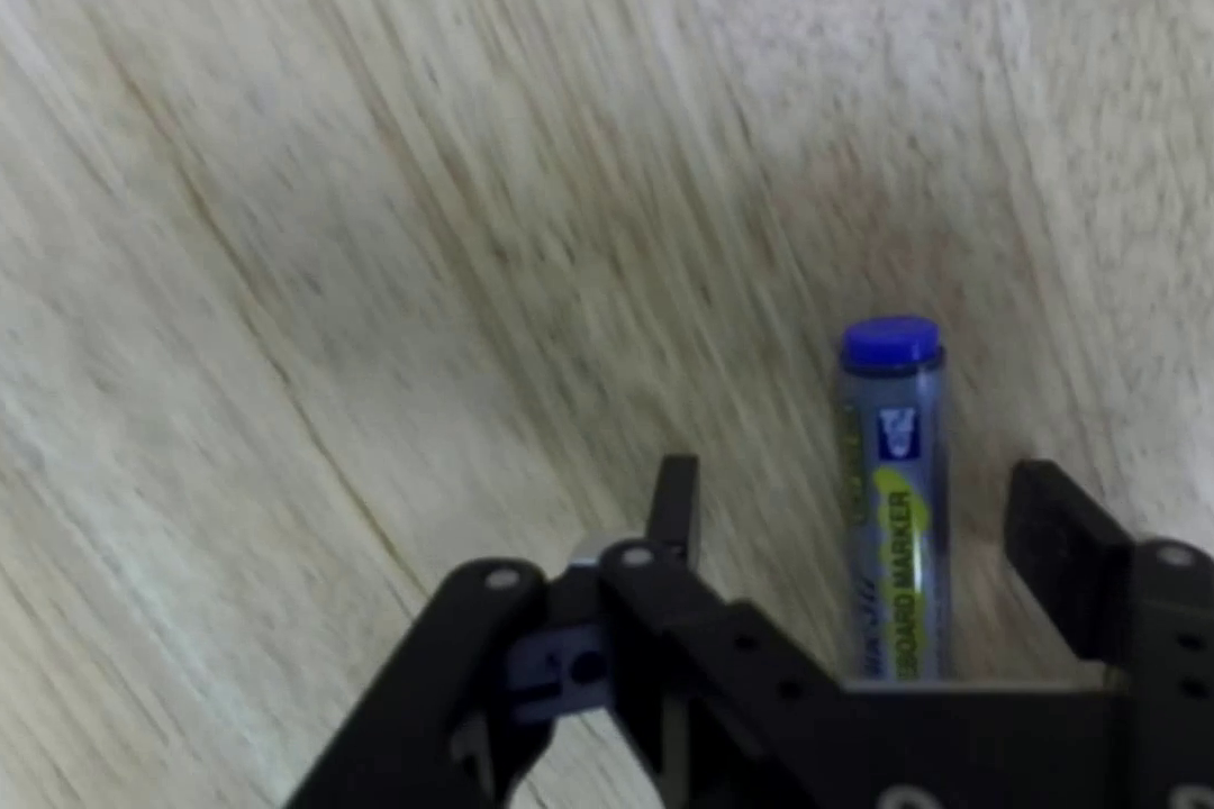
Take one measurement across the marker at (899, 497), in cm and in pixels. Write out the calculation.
Actual size ~ 1.8 cm
Opposite edges: (845, 499), (945, 497)
Size in pixels = sqrt((945 - 845)**2 + (499 - 497)**2) = 100 px
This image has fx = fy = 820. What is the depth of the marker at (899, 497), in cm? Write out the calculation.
Depth = focal length * actual size / size in pixels = 820 * 1.8 / 100 = 14.8 cm
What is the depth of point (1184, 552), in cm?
12.3
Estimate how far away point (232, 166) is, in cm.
14.3
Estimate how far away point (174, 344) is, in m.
0.15
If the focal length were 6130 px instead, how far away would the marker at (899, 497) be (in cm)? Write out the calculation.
Depth = focal length * actual size / size in pixels = 6130 * 1.8 / 100 = 110.3 cm
